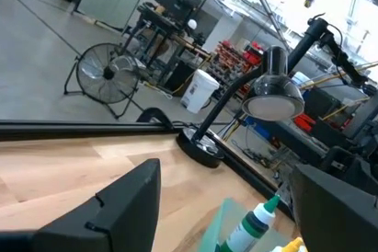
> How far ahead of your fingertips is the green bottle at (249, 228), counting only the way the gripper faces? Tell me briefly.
0.217 metres ahead.
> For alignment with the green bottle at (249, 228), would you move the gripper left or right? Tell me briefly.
Right, I think.
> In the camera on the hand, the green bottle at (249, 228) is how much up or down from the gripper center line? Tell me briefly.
Around 0.205 metres down, I think.
